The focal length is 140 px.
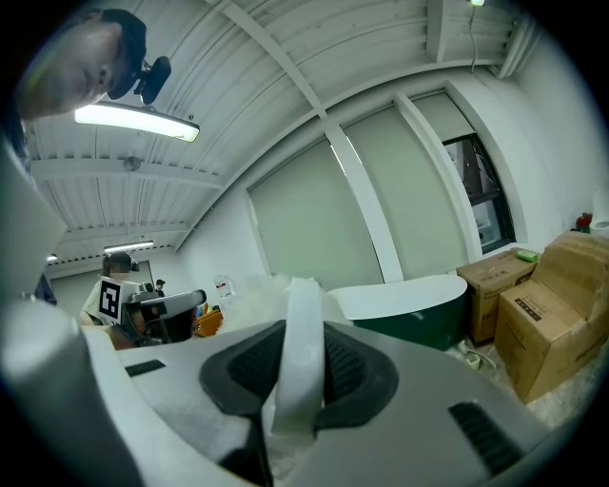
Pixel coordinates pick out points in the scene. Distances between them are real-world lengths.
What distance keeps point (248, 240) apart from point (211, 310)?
196.3cm

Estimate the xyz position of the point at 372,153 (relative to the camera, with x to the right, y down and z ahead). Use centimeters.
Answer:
(77.5, -110.9, 138.8)

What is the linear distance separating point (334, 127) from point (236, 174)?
1508 mm

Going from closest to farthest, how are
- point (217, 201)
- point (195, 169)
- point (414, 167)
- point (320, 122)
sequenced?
point (414, 167), point (320, 122), point (195, 169), point (217, 201)

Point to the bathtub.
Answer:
[419, 309]

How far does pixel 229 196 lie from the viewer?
2.24 m

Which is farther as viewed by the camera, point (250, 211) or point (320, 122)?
point (250, 211)

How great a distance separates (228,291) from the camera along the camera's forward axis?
243.2 centimetres

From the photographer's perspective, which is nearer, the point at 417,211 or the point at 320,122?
the point at 417,211

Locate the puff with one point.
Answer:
(255, 290)

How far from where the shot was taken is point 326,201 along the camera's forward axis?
5.633ft

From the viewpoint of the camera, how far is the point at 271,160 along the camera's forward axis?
5.876 ft

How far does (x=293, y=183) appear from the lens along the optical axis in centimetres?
187.2

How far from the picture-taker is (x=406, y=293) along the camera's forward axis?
1189 mm

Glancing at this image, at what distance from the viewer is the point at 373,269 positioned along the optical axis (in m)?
1.59

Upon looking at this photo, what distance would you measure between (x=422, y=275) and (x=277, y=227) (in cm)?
195.2

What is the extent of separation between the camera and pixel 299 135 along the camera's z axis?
156.8cm

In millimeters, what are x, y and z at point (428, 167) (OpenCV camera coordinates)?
(1327, -880, 1137)

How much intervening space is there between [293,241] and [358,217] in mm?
910
